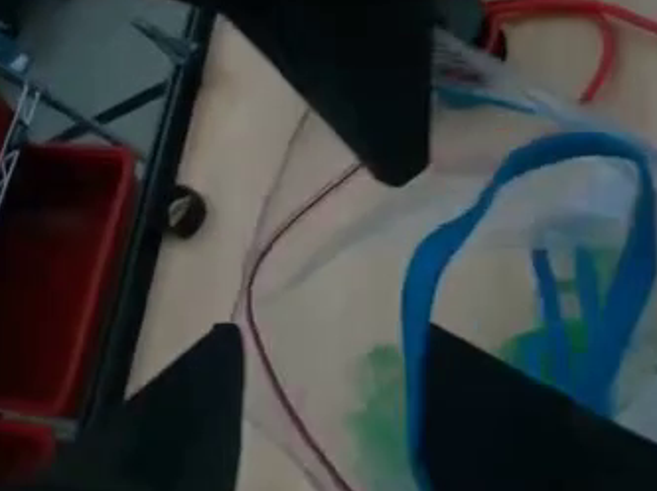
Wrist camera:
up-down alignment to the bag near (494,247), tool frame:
5 cm down
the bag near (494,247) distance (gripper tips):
22 cm
